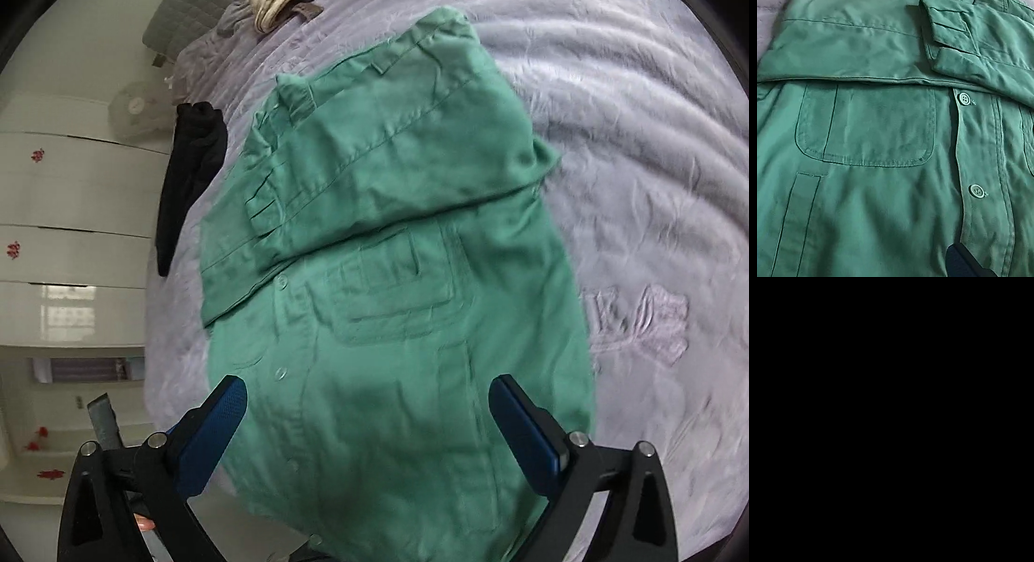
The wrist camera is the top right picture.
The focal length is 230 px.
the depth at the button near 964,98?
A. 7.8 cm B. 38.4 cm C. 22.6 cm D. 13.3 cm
C. 22.6 cm

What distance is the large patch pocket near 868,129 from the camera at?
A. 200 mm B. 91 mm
A. 200 mm

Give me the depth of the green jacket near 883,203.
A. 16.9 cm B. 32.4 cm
A. 16.9 cm

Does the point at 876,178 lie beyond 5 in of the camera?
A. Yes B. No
A. Yes

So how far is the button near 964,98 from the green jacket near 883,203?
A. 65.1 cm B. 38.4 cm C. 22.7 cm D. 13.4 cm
D. 13.4 cm

